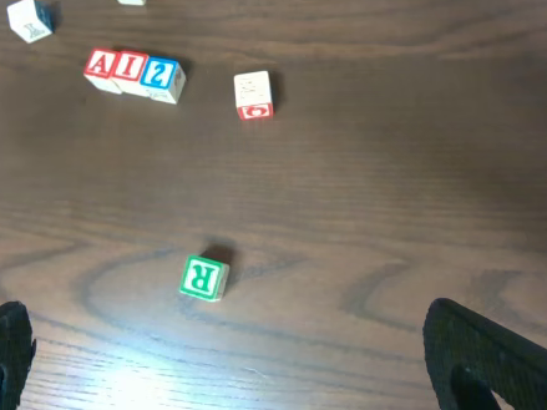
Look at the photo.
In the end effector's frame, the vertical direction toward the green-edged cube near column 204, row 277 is down.
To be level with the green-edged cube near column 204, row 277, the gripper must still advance 7.2 inches.
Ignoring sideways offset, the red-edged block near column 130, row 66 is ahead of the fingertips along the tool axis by 12.4 inches.
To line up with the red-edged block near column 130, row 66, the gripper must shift left.
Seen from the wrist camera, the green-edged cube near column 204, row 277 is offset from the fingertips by 0.6 inches left.
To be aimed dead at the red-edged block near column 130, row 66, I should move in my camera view up.
